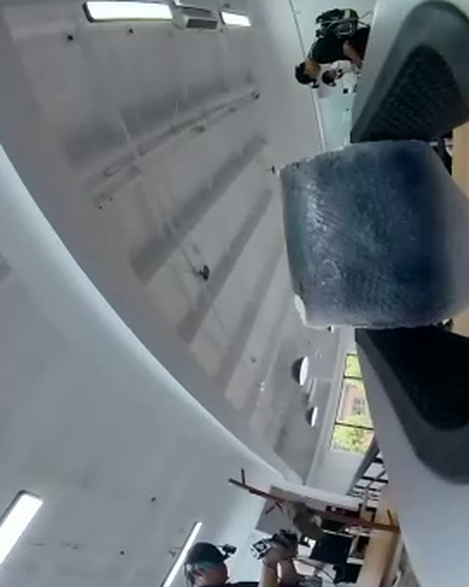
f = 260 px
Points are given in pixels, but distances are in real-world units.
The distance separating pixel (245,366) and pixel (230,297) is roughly 156 cm.
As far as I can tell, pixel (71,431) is 250 cm from the camera.
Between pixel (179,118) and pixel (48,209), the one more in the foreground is pixel (48,209).
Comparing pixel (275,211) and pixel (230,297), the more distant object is pixel (275,211).
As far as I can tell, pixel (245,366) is 557 cm from the camera.
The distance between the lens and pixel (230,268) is 476 cm.
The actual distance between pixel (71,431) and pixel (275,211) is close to 627 cm.
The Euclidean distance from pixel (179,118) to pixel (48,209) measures 287 cm.
